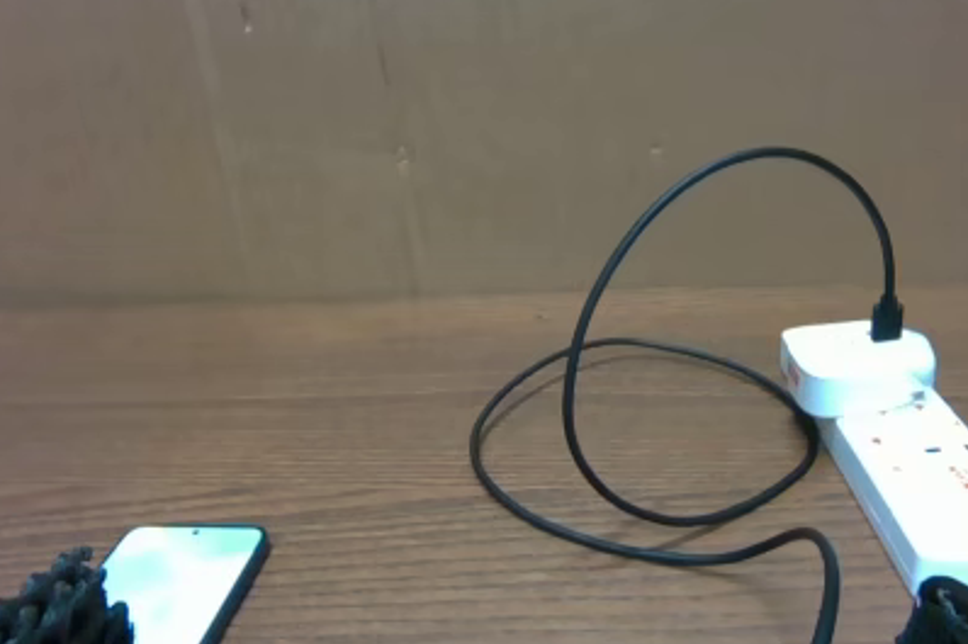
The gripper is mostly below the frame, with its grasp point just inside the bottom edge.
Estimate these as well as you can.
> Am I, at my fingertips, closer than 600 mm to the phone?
Yes
